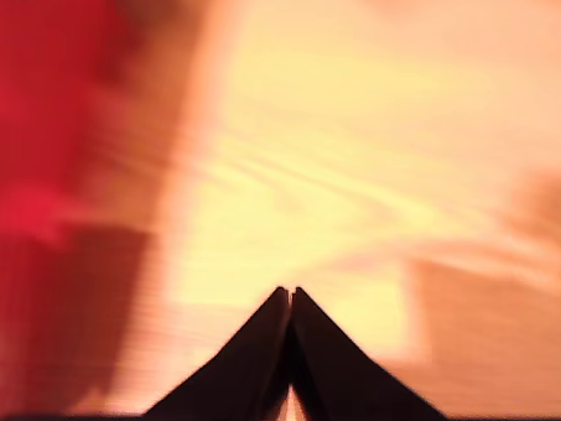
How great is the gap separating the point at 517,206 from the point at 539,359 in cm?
6.2

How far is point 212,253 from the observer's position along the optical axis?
0.257 meters

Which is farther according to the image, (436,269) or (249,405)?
(436,269)

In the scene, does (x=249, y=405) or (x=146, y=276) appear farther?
(x=146, y=276)

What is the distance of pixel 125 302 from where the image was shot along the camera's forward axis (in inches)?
10.10

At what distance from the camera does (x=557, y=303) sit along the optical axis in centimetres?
22.5

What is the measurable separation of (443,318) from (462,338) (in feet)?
0.033

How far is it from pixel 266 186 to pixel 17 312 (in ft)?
0.381

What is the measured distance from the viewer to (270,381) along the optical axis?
93 mm

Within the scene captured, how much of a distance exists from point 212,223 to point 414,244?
91mm

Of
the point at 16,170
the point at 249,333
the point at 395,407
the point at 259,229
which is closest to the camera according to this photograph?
the point at 395,407

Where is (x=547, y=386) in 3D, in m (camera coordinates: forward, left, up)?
(0.217, -0.101, -0.066)

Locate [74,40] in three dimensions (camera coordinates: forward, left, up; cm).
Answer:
(24.7, 9.1, 7.6)

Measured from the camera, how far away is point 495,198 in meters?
0.242

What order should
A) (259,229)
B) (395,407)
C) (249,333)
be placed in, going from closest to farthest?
1. (395,407)
2. (249,333)
3. (259,229)

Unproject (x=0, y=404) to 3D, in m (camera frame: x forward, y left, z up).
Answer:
(0.224, 0.108, -0.075)

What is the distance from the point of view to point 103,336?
253 mm

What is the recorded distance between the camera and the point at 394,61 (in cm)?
26.9

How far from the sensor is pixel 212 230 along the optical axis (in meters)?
0.260

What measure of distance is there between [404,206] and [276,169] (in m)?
0.061

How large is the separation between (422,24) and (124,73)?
0.504ft

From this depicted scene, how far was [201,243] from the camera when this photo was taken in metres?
0.259
